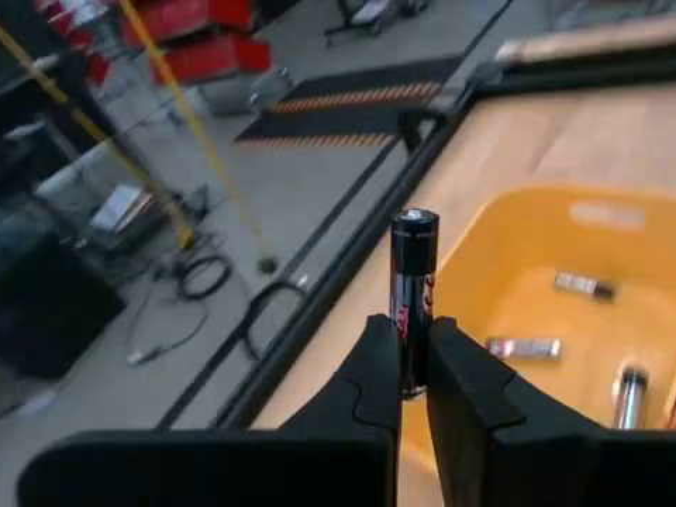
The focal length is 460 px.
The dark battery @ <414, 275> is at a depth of 9.7 centimeters.
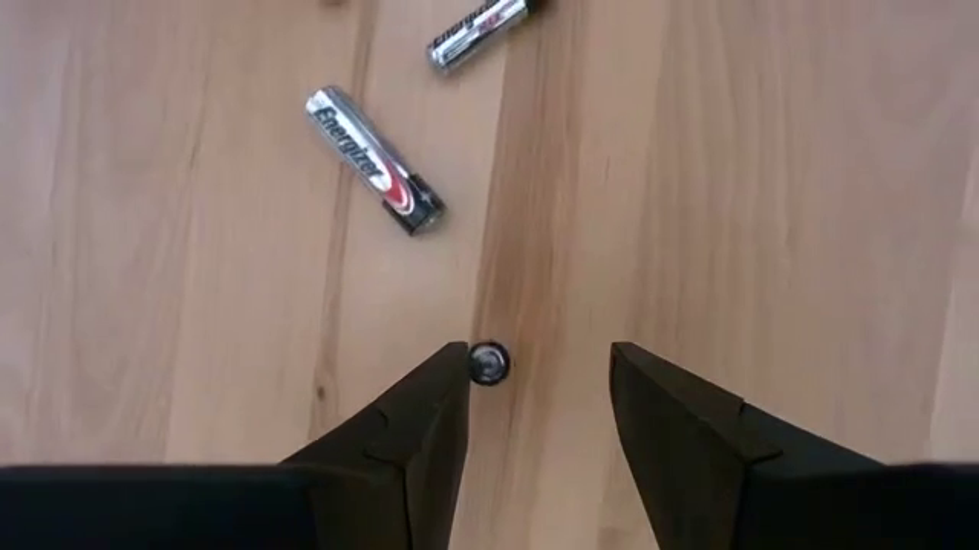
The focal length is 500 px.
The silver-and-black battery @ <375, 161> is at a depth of 14.2 centimeters.
